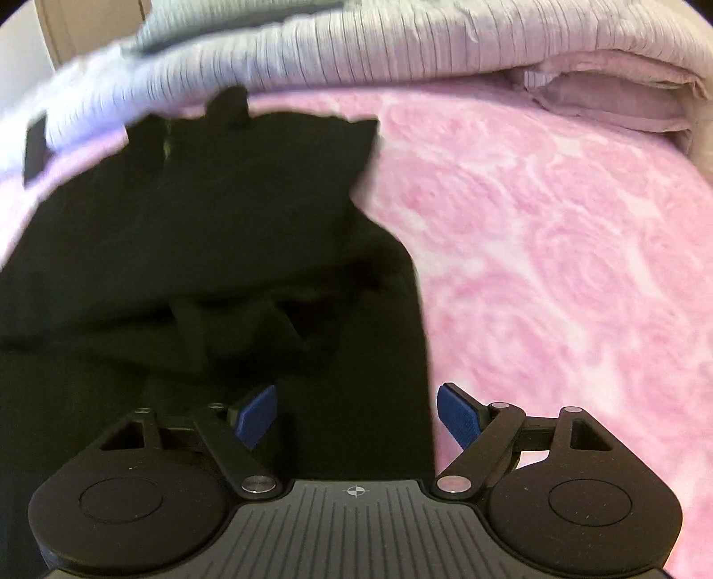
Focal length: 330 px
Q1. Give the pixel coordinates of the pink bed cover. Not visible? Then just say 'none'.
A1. 558,249

